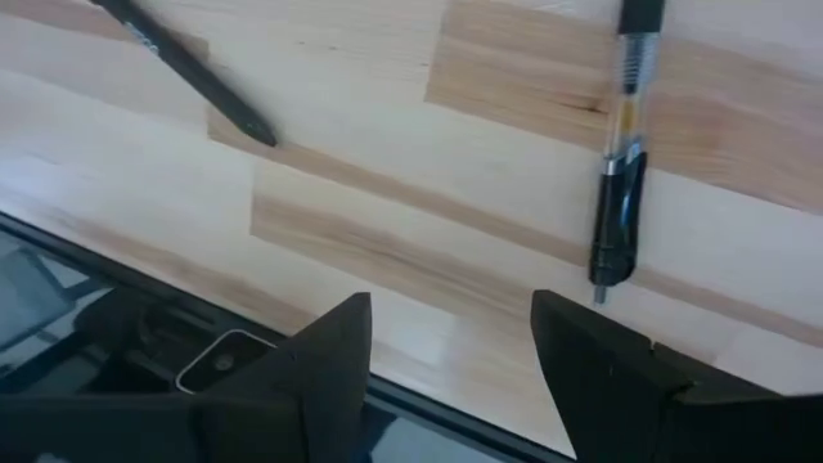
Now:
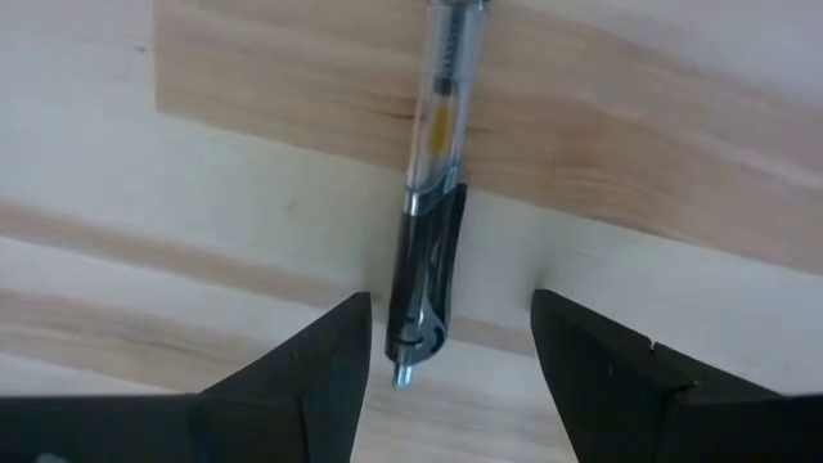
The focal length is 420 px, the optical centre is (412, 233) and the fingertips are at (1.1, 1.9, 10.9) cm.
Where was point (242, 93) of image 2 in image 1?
[481, 91]
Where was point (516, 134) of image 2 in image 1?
[666, 123]
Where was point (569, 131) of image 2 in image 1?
[705, 123]
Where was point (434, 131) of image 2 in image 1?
[623, 118]
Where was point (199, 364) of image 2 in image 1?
[411, 272]
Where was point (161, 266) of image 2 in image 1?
[404, 201]
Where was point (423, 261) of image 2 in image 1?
[617, 208]
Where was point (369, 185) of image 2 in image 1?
[561, 156]
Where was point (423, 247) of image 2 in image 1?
[617, 198]
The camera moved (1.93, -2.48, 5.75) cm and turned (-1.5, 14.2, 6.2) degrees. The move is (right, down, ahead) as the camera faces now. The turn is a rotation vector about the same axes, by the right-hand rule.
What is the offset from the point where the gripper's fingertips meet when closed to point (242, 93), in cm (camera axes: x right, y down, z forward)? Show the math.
Same point in image 1: (481, 91)
Lens distortion: small
Without the rotation = (481, 91) rotated by (1.5, -14.2, -6.2) degrees = (360, 78)
Parallax in x = 360 − 242 = 118 px
Pixels from centre = 360 − 412 = -52 px
Depth = (focal length × move right − pixels from centre × move ahead) ÷ parallax = (420 × 1.93 − (-52) × 5.75) ÷ 118 = (810.6 − (-299)) ÷ 118 = 1109.6 ÷ 118 = 9.4 cm
Right of the camera = (x − centre x) × depth ÷ focal length = (242 − 412) × 9.4 ÷ 420 = -3.8 cm
Down from the camera = (y − centre y) × depth ÷ focal length = (93 − 233) × 9.4 ÷ 420 = -3.1 cm
Offset = (right, down, depth) − fingertips = (-3.8, -3.1, 9.4) − (1.1, 1.9, 10.9) = (-4.9, -5.0, -1.5) cm
Would closing now pinch that exact spot? no
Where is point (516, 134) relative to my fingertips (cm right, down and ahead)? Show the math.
Same point in image 1: (666, 123)
Lens distortion: small
Without the rotation = (666, 123) rotated by (1.5, -14.2, -6.2) degrees = (529, 104)
Parallax in y = 104 − 134 = -30 px
Pixels from centre = 104 − 233 = -129 px
Depth = (focal length × move down − pixels from centre × move ahead) ÷ parallax = (420 × (-2.48) − (-129) × 5.75) ÷ (-30) = (-1041.6 − (-741.75)) ÷ (-30) = -299.85 ÷ (-30) = 10.0 cm
Right of the camera = (x − centre x) × depth ÷ focal length = (516 − 412) × 10.0 ÷ 420 = 2.5 cm
Down from the camera = (y − centre y) × depth ÷ focal length = (134 − 233) × 10.0 ÷ 420 = -2.4 cm
Offset = (right, down, depth) − fingertips = (2.5, -2.4, 10.0) − (1.1, 1.9, 10.9) = (1.4, -4.3, -0.9) cm
Would closing now pinch that exact spot? no
